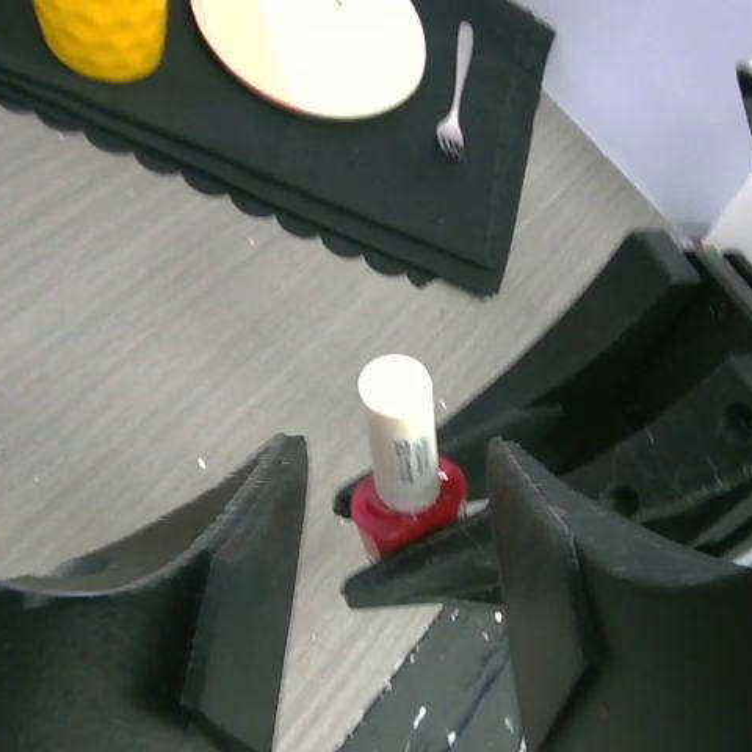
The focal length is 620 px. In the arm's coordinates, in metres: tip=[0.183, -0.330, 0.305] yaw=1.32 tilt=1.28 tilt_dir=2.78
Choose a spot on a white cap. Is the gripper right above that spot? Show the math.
White cap: at (397, 384)
Spot straight below the gripper: (396, 454)
Offset right in the picture ≈ -0.010 m
Offset up in the picture ≈ 0.007 m
Picture right, in the arm's axes = (cos(yaw), sin(yaw)) = (cos(1.32), sin(1.32)) = (0.248, 0.969)
Picture up, in the arm's axes = (-sin(yaw), cos(yaw)) = (-0.969, 0.248)
Move = offset right * picture right + offset up * picture up = -0.010 * (0.248, 0.969) + 0.007 * (-0.969, 0.248) = (-0.009, -0.008) m
Target = tip + move = (0.183, -0.330) + (-0.009, -0.008) = (0.174, -0.338) m
Distance to move = sqrt((-0.009)^2 + (-0.008)^2) = 0.012 m
Lined up (within 0.02 m)? 0.012 < 0.02, so yes
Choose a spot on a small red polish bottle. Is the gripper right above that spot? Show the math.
Small red polish bottle: at (414, 494)
Spot straight below the gripper: (396, 454)
Offset right in the picture ≈ 0.005 m
Offset up in the picture ≈ -0.008 m
Picture right, in the arm's axes = (cos(yaw), sin(yaw)) = (cos(1.32), sin(1.32)) = (0.248, 0.969)
Picture up, in the arm's axes = (-sin(yaw), cos(yaw)) = (-0.969, 0.248)
Move = offset right * picture right + offset up * picture up = 0.005 * (0.248, 0.969) + (-0.008) * (-0.969, 0.248) = (0.009, 0.003) m
Target = tip + move = (0.183, -0.330) + (0.009, 0.003) = (0.192, -0.327) m
Distance to move = sqrt(0.009^2 + 0.003^2) = 0.009 m
Lined up (within 0.02 m)? 0.009 < 0.02, so yes
